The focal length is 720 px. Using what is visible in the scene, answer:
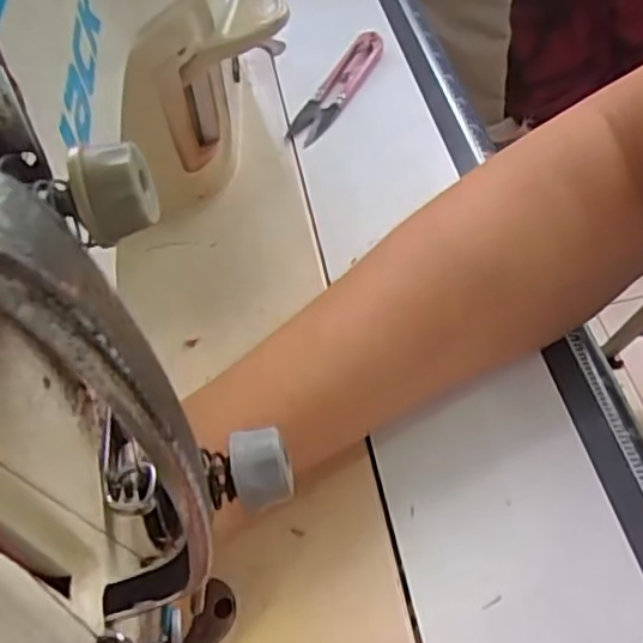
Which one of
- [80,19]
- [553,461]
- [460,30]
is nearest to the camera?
[80,19]

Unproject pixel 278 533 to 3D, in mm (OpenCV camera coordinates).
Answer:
(-16, 80, 279)

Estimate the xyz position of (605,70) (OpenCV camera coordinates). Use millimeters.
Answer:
(565, -502, 1380)

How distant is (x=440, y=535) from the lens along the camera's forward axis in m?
0.271

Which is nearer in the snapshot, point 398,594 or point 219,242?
point 398,594

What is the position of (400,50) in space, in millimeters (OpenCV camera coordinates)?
(51, -173, 453)

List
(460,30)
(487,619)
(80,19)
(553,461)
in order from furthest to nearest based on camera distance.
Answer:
(460,30) → (553,461) → (487,619) → (80,19)

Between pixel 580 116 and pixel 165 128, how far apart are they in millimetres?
190

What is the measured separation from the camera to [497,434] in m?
0.289

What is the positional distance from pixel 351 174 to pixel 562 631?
0.823ft

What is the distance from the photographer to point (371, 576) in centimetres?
26.6

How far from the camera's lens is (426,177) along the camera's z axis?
0.387 metres

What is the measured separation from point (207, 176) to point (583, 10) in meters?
1.207

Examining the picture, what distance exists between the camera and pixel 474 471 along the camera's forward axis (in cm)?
28.3

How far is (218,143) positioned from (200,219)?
4.1 cm

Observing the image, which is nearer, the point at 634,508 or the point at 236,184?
the point at 634,508

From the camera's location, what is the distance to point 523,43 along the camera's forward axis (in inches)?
50.20

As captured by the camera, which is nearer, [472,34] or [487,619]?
[487,619]

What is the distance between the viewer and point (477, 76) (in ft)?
4.146

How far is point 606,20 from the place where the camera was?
1355 millimetres

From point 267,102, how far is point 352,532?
0.916ft

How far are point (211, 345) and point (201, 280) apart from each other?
3.9 cm

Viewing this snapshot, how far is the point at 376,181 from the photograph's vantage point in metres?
0.393
